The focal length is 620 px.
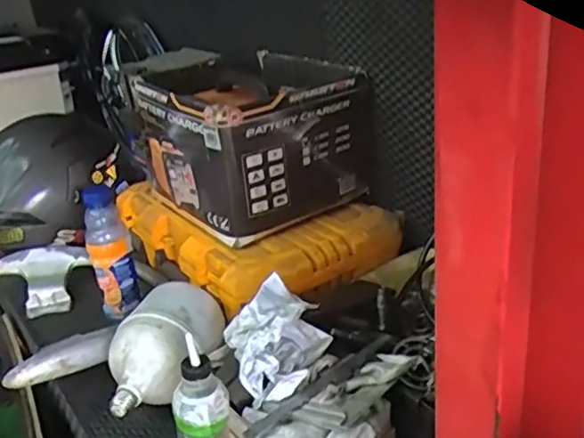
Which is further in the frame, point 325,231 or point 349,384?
point 325,231

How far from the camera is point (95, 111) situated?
2038 millimetres

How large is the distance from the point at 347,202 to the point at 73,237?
0.524m

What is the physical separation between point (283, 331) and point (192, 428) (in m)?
0.144

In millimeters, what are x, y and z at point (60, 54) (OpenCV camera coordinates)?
(-656, -466, 1760)

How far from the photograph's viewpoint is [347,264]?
35.48 inches

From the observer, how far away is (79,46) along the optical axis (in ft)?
5.958

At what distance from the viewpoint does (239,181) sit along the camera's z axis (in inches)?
33.98

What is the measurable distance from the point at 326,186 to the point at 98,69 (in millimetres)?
991

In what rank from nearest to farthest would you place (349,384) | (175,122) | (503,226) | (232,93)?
(503,226) → (349,384) → (175,122) → (232,93)

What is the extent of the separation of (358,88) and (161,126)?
30.7cm

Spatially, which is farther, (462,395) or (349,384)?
(349,384)

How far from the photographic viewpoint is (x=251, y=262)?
0.868 meters

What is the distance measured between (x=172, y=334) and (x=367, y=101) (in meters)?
0.459

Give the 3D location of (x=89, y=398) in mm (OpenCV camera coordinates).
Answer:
(-274, 243, 840)

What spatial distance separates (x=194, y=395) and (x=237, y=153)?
1.142ft

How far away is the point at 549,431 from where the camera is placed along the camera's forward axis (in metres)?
0.425

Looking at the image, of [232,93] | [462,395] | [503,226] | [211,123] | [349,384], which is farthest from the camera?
[232,93]

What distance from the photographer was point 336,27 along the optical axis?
37.64 inches

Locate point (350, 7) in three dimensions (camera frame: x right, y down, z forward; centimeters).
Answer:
(8.8, -31.8, 93.4)

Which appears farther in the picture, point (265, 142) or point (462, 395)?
point (265, 142)

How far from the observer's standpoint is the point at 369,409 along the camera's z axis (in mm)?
639

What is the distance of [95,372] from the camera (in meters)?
0.832
